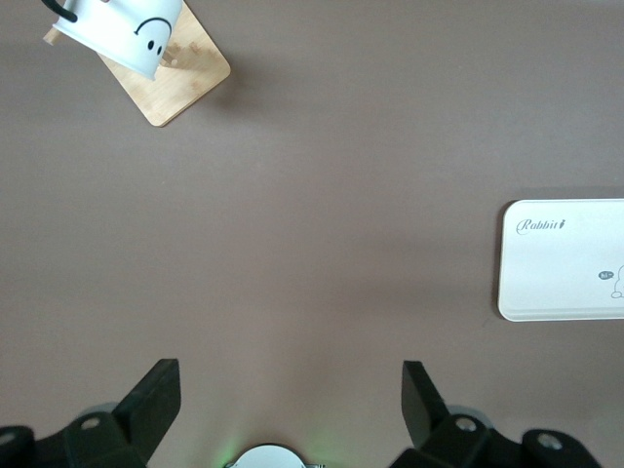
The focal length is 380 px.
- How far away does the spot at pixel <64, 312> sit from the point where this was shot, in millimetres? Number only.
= 670
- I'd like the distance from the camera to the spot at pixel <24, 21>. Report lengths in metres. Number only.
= 0.596
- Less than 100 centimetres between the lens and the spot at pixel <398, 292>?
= Yes
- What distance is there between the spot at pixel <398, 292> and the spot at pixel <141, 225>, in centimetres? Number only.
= 46.5
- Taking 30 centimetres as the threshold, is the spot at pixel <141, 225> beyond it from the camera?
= Yes
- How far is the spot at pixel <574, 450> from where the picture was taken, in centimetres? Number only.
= 9.3
